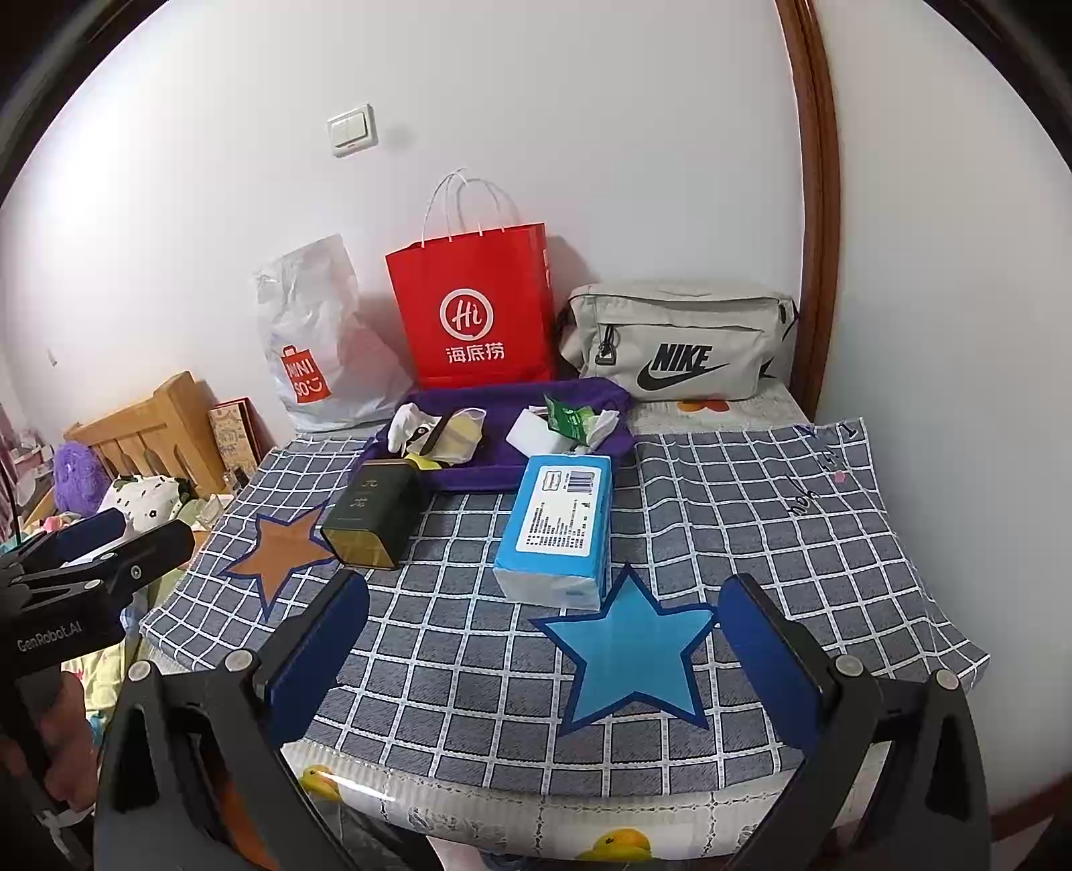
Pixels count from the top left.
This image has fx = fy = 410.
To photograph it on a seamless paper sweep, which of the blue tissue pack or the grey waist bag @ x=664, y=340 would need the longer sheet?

the grey waist bag

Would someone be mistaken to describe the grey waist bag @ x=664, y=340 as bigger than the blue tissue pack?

no

